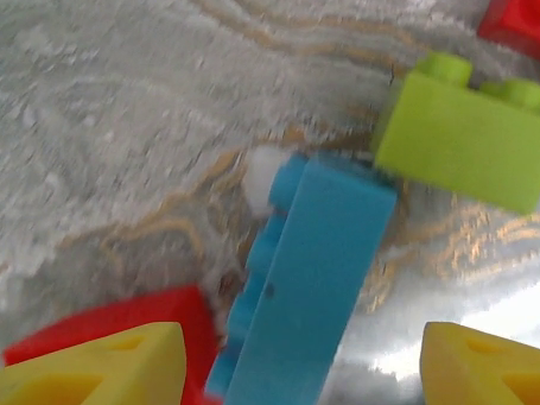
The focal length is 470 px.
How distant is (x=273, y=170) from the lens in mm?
124

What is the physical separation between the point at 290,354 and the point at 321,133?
0.06 metres

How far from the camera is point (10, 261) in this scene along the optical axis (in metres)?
0.14

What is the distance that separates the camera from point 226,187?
0.13 meters

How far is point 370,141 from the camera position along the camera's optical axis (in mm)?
114

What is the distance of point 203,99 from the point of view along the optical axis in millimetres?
123

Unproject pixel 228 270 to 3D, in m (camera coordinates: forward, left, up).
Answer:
(0.133, 0.011, -0.019)

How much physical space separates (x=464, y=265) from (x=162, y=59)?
0.10m

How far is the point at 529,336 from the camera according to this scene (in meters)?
0.12

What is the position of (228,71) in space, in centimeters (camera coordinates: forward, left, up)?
(12.1, 1.1, 3.4)

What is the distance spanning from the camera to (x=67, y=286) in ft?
0.47

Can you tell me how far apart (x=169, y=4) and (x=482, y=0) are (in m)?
0.08

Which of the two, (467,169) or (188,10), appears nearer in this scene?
(467,169)

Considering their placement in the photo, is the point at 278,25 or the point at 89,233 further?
the point at 89,233

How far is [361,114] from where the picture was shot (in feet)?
0.39

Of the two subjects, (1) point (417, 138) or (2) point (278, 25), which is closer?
(1) point (417, 138)
